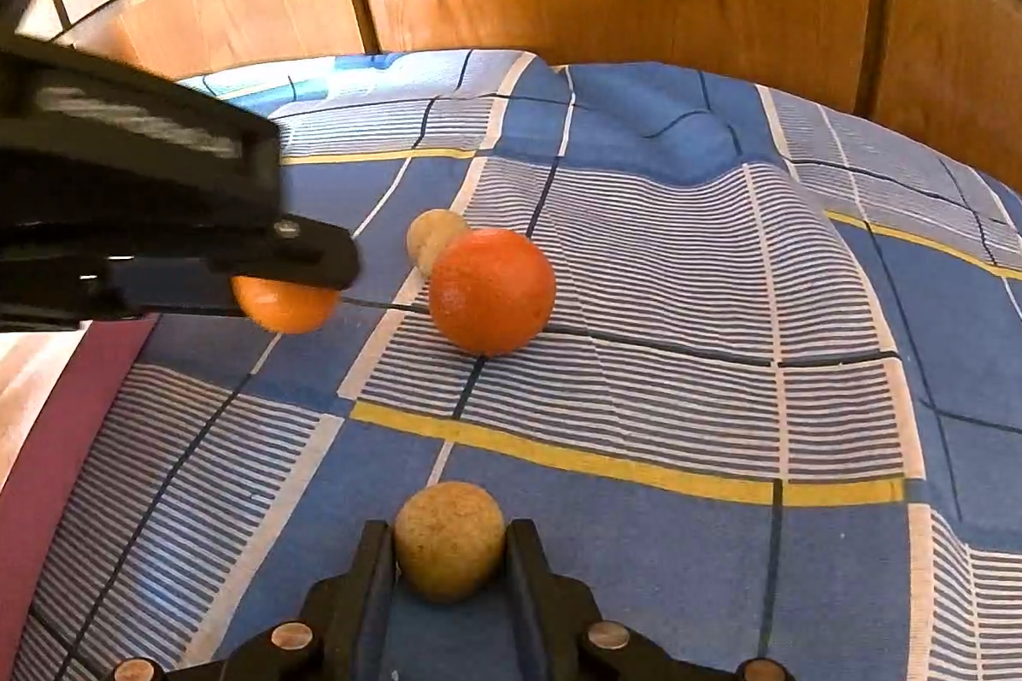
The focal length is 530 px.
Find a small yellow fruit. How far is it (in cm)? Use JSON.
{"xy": [447, 530], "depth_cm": 11.1}
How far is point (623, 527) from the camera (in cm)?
12.3
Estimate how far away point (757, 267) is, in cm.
16.7
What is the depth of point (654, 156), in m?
0.225
